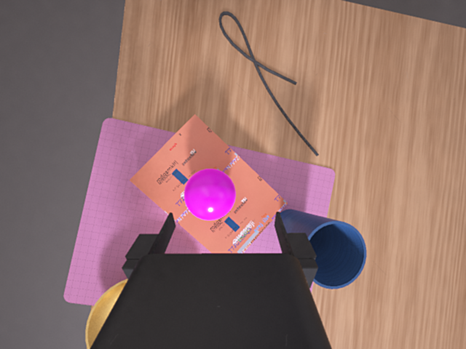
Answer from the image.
[request] Robot: what's my move to the book in my own frame, on all axes, in inches?
[reply] left 2.0 inches, up 0.2 inches, forward 4.8 inches
[request] Which of the ball and the cup sits nearer to my fingertips?
[reply] the ball
[request] What planar nudge makes the fingers point straight at the point at (x=261, y=59), in inches?
[reply] right 2.2 inches, up 5.5 inches
[request] I'm aiming for the point at (x=281, y=46): left or right from here?
[reply] right
